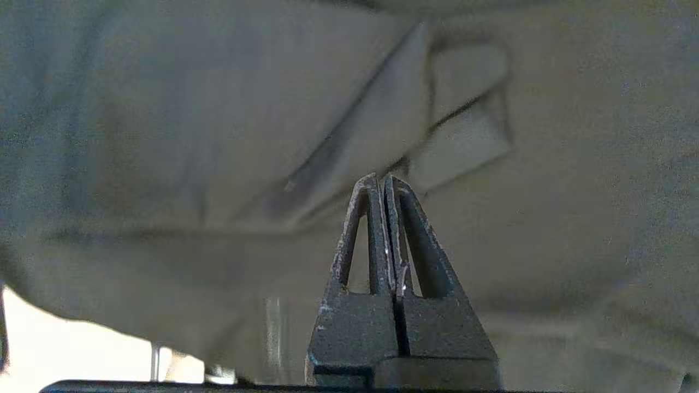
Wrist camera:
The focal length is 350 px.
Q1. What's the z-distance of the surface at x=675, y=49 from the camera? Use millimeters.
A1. about 195 millimeters

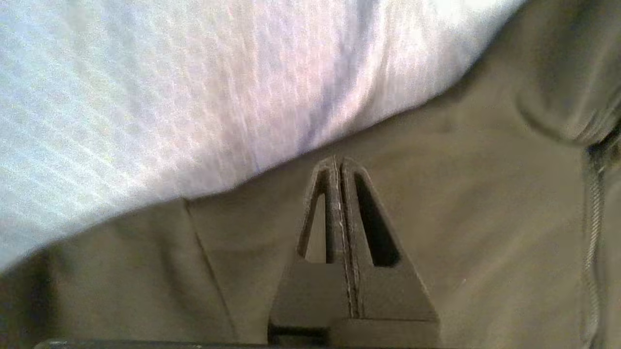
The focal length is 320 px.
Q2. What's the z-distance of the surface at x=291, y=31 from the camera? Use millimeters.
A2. about 147 millimeters

